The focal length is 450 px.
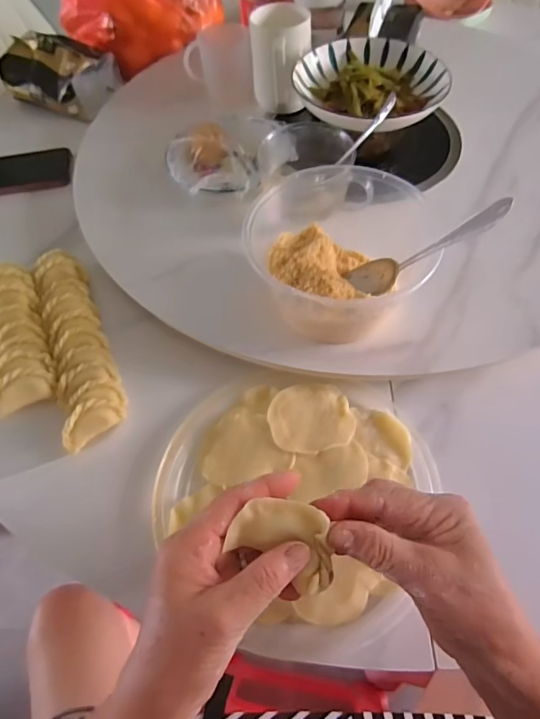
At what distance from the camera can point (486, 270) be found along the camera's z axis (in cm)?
47.9

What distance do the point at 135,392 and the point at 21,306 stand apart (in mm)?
171

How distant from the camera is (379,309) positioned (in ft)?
1.261

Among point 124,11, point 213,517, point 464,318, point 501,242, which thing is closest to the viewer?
point 213,517

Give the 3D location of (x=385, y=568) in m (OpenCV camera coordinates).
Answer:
(0.065, 0.117, 0.246)

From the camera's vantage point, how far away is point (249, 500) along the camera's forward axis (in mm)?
273

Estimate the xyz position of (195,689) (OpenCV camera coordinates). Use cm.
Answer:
(-3.7, 16.7, 22.5)

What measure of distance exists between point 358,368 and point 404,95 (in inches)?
14.46

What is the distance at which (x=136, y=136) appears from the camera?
2.226ft

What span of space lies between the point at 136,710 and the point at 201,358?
30.9cm

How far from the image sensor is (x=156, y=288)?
499 mm

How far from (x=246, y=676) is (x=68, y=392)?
698 millimetres

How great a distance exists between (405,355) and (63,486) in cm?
33.1

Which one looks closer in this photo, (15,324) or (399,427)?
(399,427)

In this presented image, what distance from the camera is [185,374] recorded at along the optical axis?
0.464m

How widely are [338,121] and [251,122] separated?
14.0 centimetres

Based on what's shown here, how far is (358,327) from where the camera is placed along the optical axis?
400mm

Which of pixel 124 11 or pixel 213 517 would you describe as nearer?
pixel 213 517

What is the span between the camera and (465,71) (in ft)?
2.220

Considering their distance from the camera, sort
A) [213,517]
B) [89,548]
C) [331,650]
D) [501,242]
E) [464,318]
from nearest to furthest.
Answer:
1. [213,517]
2. [331,650]
3. [89,548]
4. [464,318]
5. [501,242]

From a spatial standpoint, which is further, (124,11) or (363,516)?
(124,11)

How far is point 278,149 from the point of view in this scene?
53.6cm

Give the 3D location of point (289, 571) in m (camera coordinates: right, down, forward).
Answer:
(0.012, 0.121, 0.254)
